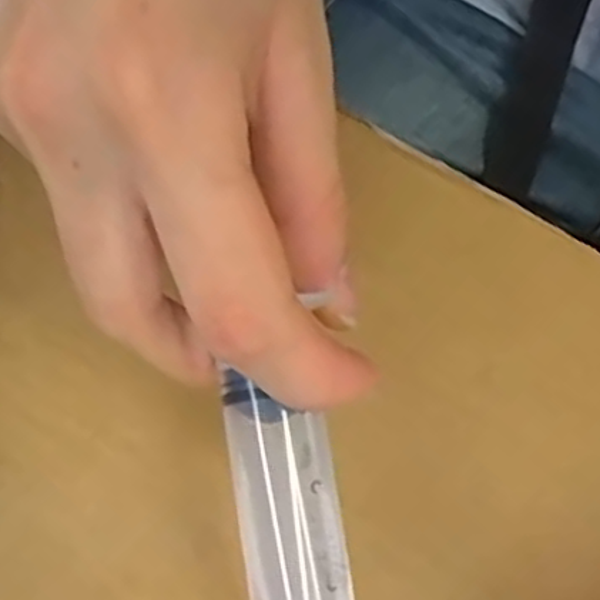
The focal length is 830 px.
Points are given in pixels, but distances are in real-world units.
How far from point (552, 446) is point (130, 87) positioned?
154 millimetres

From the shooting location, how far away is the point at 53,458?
0.205 metres

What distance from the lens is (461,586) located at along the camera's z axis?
210 millimetres

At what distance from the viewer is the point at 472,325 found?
0.233 meters

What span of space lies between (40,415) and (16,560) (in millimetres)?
36

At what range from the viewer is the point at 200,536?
0.665ft

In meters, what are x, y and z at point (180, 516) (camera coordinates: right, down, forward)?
(-0.030, 0.054, 0.204)

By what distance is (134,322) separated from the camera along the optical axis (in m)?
0.162

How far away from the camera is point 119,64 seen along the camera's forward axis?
126 mm

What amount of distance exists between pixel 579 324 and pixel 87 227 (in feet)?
0.486

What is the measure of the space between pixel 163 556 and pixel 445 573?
0.070 meters

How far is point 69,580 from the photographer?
0.194 m

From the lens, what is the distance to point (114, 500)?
0.668 ft

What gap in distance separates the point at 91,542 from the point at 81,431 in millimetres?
28

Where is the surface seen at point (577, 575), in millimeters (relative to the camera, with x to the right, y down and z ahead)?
(69, 69, 215)

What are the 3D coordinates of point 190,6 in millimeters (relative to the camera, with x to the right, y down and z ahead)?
(-17, -45, 129)

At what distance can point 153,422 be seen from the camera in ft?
0.696

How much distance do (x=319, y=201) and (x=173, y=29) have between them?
4.9cm
